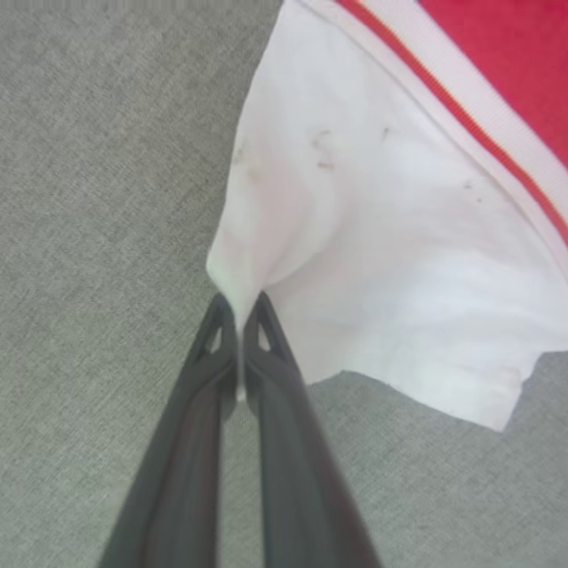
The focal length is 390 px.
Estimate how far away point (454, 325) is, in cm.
13.5
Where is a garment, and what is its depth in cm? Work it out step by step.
Pixel: (424, 237)
Edge pixels: (451, 414), (548, 43)
Size in pixels = √((548 − 451)² + (414 − 43)²) = 383 px
True size ≈ 13.2 cm
Distance from the camera = focal length × true size / size in pixels = 390 × 13.2 / 383 = 13.4 cm
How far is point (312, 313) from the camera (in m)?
0.14
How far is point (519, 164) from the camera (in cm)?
12.6
